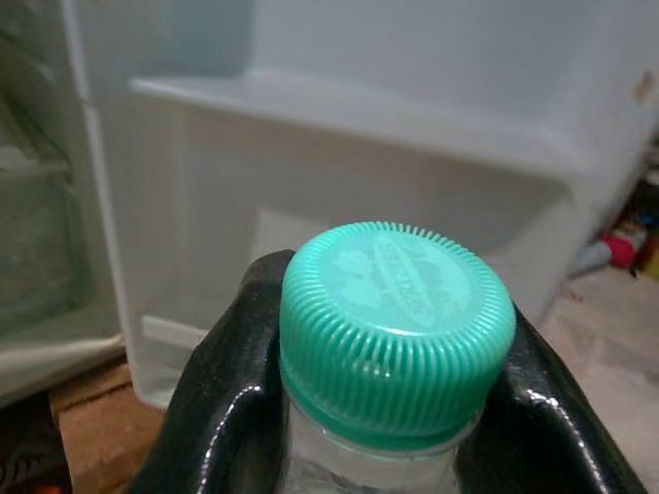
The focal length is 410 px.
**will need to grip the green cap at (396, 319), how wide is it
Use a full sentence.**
The estimated width of the green cap at (396, 319) is 33 mm.

